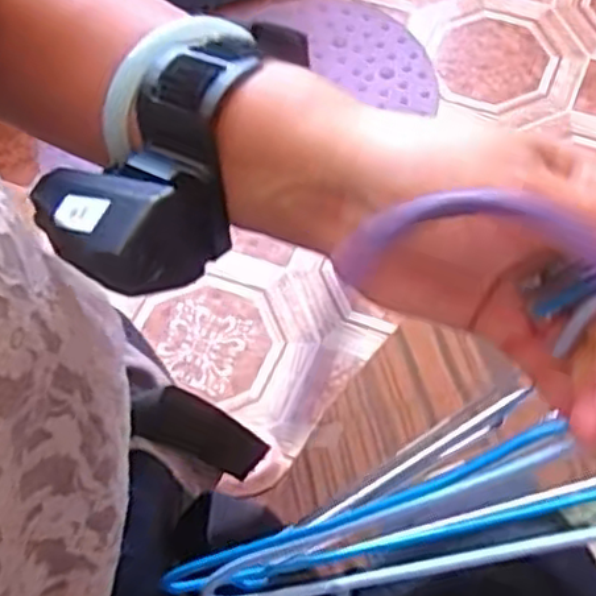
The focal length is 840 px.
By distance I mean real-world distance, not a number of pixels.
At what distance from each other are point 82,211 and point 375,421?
31.1 centimetres

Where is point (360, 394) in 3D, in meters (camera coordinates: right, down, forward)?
(0.042, 0.060, 0.553)

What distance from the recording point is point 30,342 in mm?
264

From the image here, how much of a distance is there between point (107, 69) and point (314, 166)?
0.11m

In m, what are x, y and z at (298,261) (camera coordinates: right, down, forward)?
(0.003, -0.065, 1.386)

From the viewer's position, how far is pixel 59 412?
0.957ft

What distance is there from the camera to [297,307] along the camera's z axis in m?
1.36

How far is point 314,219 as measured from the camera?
10.25 inches

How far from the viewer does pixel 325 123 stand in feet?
0.82

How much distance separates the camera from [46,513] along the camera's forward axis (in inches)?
12.39

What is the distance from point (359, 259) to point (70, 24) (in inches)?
5.89

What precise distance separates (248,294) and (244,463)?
779 mm

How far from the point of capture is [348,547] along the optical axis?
1.313 feet

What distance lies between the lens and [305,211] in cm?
26.1

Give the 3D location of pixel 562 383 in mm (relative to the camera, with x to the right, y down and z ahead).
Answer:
(82, 25, 263)

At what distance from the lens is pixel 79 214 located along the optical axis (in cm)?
28.0
